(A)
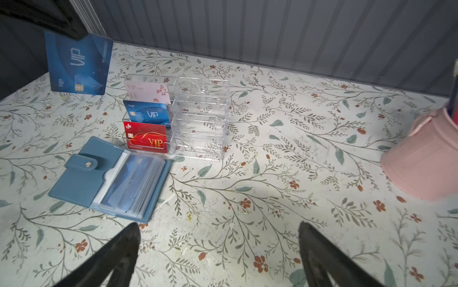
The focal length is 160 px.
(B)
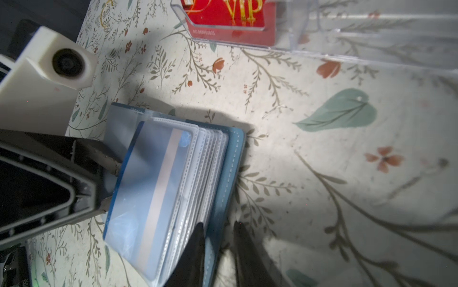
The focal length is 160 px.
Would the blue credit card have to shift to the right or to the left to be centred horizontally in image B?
right
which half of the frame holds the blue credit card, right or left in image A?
left
